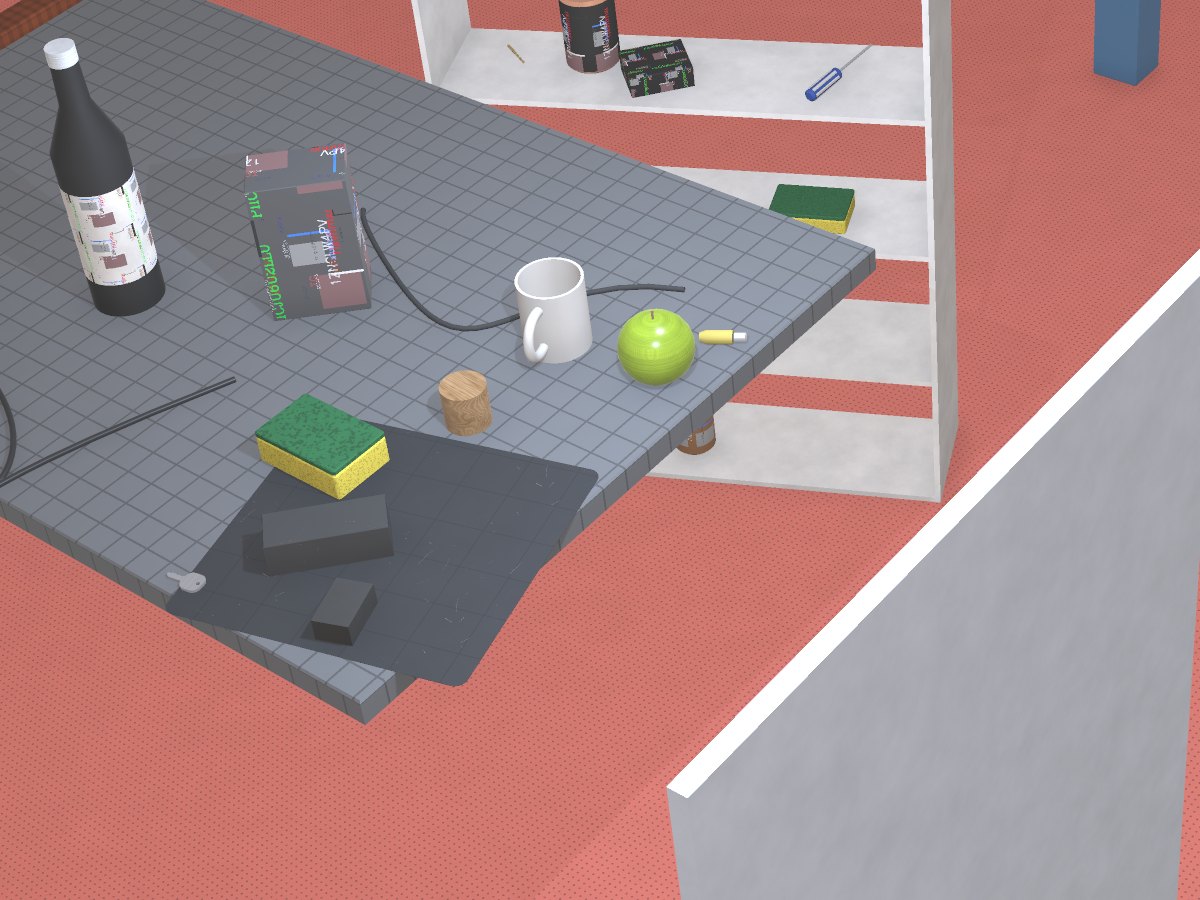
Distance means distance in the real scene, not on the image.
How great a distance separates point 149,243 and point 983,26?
2.40 m

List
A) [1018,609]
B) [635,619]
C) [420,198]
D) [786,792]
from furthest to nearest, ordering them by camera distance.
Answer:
1. [635,619]
2. [420,198]
3. [1018,609]
4. [786,792]

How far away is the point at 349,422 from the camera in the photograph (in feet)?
7.72

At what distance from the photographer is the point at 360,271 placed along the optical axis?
2.52 m

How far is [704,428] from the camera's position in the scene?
370.1 centimetres

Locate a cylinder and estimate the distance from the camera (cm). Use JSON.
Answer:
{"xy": [465, 403], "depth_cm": 235.1}

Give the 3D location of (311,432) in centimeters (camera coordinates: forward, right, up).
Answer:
(234.8, -27.1, 1.6)

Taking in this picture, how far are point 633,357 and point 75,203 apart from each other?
593 mm

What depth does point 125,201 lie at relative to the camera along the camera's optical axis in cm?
250.8

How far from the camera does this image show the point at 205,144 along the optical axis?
2819mm

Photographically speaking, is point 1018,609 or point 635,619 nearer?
point 1018,609

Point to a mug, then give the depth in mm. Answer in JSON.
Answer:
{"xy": [553, 310], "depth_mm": 2406}

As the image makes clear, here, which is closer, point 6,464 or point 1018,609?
point 1018,609

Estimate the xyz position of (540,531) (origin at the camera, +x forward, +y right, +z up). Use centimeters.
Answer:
(226.2, -5.4, -7.4)

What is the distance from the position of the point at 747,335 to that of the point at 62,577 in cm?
159.3

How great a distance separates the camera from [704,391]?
2.39 metres

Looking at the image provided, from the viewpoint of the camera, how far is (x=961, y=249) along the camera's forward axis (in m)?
4.07

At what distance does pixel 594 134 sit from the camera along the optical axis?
4442mm

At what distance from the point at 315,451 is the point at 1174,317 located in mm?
791
